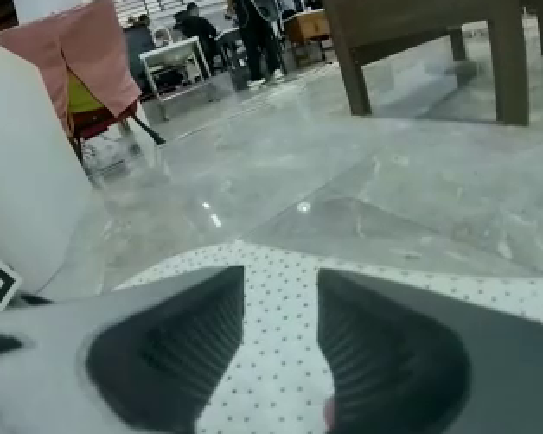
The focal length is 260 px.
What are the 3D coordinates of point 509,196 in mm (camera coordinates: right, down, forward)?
(288, -8, 253)

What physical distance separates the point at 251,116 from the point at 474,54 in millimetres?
1144

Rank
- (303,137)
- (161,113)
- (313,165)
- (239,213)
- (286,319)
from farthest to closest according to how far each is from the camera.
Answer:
(161,113) → (303,137) → (313,165) → (239,213) → (286,319)

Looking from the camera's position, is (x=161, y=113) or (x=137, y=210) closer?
(x=137, y=210)

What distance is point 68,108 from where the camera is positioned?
101.0 cm

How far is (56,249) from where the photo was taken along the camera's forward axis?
0.517 metres

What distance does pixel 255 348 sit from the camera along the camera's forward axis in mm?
241

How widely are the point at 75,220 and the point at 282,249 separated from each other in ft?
2.248

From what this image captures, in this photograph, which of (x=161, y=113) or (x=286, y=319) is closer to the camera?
(x=286, y=319)

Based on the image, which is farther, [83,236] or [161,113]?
[161,113]

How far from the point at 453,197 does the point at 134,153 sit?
1578 millimetres

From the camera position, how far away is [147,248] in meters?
0.468

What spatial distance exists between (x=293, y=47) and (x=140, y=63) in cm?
217.2

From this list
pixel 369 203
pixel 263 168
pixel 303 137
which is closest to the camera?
pixel 369 203

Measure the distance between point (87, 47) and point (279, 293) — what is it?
141.6 cm

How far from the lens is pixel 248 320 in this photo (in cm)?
27.0

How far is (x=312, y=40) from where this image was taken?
10.576 ft

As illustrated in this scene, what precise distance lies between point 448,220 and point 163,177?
0.776 meters

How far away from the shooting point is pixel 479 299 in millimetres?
188

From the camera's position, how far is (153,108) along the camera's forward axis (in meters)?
2.842

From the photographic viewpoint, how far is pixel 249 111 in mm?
1351

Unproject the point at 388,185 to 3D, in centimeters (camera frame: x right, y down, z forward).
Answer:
(17.6, -4.1, 37.2)

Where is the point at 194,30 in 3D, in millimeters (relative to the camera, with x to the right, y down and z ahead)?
(-1161, -2602, 3031)
